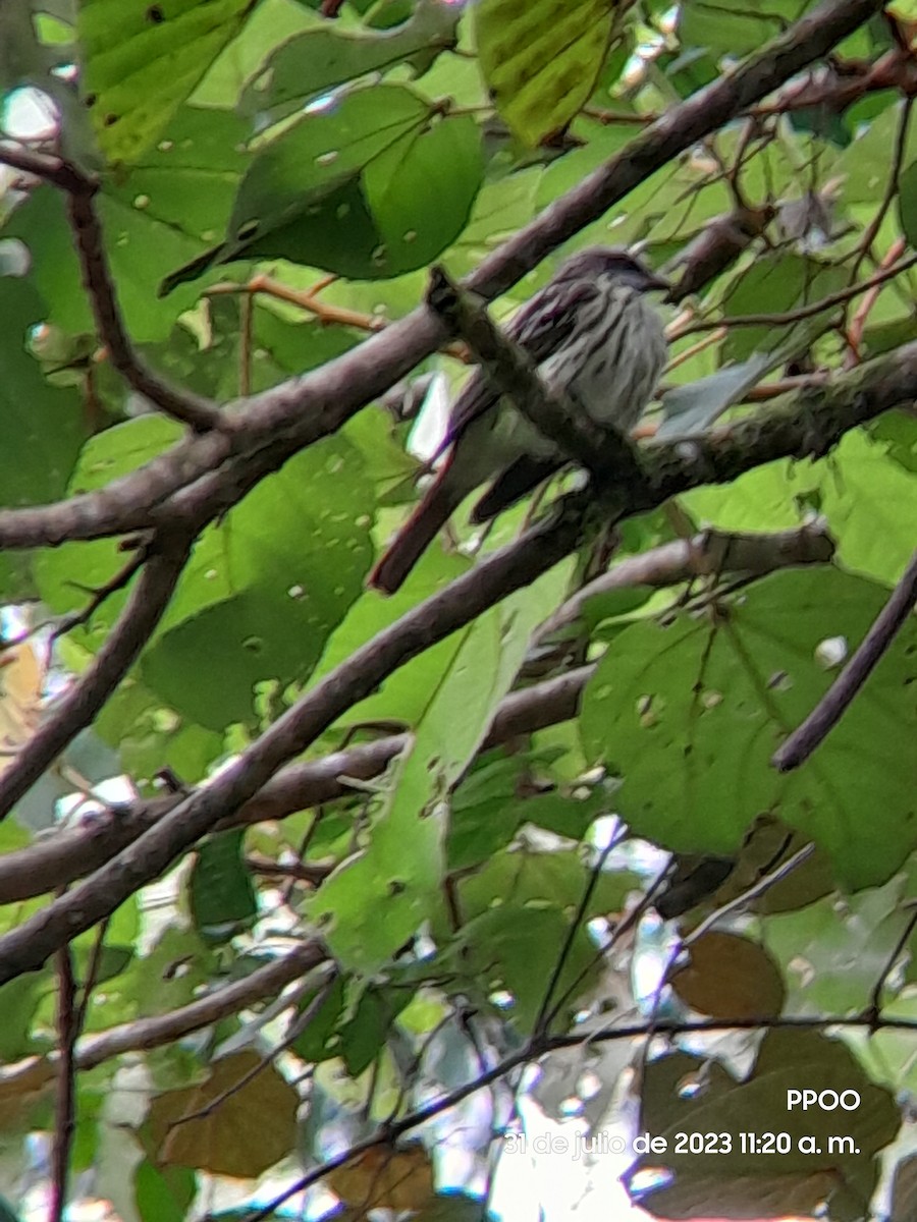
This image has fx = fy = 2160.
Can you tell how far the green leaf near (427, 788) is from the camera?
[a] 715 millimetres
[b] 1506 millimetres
[a]
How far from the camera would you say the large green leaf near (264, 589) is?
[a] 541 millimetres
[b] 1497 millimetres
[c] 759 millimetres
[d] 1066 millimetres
[c]
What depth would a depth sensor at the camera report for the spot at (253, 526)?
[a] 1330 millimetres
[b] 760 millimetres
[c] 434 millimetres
[b]
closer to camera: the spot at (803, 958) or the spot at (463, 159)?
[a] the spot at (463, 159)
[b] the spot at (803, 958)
[a]
